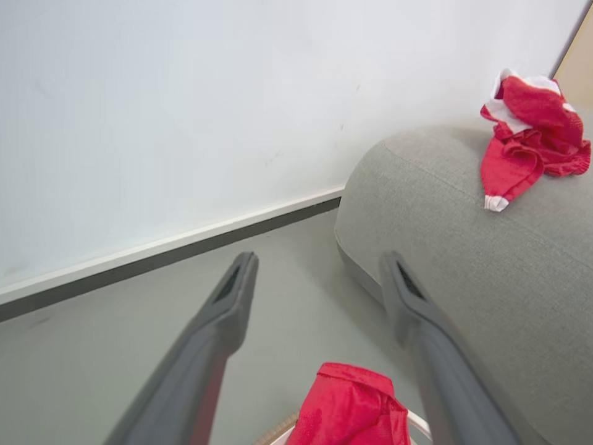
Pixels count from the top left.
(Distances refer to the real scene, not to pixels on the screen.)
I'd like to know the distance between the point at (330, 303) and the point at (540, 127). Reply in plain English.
distance from the point at (330, 303) to the point at (540, 127) is roughly 47.2 cm
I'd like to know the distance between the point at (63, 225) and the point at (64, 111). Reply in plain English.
distance from the point at (63, 225) to the point at (64, 111) is roughly 19.0 cm
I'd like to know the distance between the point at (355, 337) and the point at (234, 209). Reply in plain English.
distance from the point at (355, 337) to the point at (234, 209) is roughly 38.5 cm
